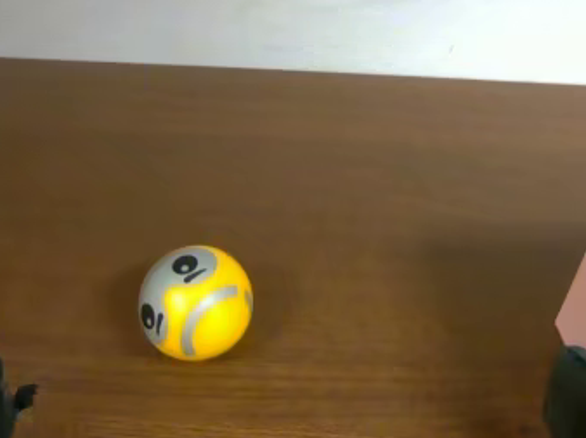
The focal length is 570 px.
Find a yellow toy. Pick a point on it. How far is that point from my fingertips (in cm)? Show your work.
Where the fingertips would meet: pixel (280, 380), depth ≈ 9.5 cm
Yellow toy: pixel (196, 291), depth ≈ 27.4 cm
Forward = object depth − fingertip depth = 27.4 − 9.5 = 17.9 cm
Right of the fingertips ≈ -4.2 cm
Down from the fingertips ≈ 2.0 cm
Straight-line distance = √(forward² + right² + down²) = √(17.9² + (-4.2)² + 2.0²) = 18.5 cm
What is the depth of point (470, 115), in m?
0.54
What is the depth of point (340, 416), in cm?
27.3
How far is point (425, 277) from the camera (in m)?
0.36
